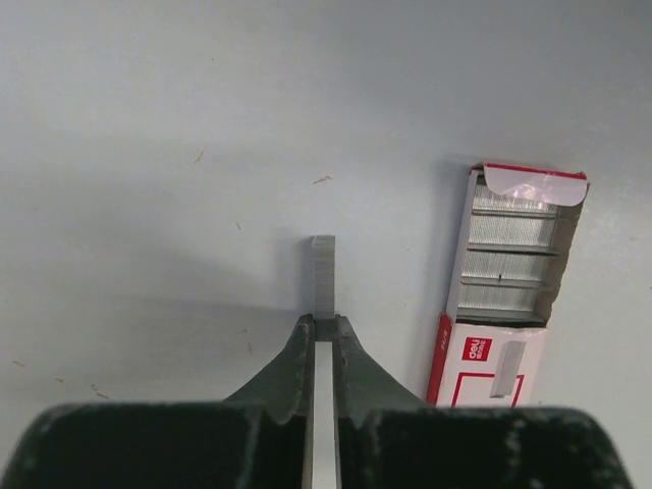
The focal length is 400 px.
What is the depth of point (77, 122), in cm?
11.9
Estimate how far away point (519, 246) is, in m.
0.147
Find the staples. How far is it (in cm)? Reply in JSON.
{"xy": [323, 267], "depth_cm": 14.2}
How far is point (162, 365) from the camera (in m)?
0.148
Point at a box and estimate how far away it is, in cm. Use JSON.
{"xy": [506, 307], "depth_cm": 15.5}
